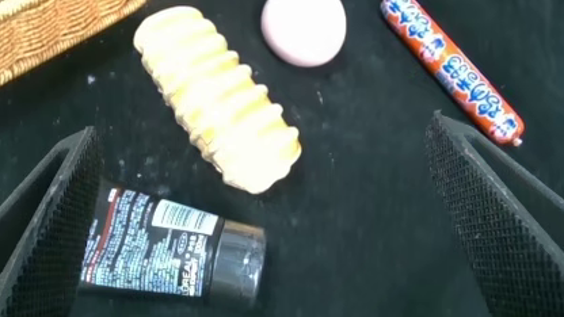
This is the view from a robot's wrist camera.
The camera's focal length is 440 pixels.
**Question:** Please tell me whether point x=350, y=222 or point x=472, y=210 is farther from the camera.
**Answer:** Point x=350, y=222

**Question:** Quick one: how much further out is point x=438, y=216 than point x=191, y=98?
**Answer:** 7.3 cm

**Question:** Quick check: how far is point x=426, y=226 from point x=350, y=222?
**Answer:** 6.4 cm

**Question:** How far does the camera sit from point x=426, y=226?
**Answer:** 35.0 cm

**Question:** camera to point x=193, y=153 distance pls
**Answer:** 30.2 cm

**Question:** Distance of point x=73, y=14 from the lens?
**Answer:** 27.3 cm

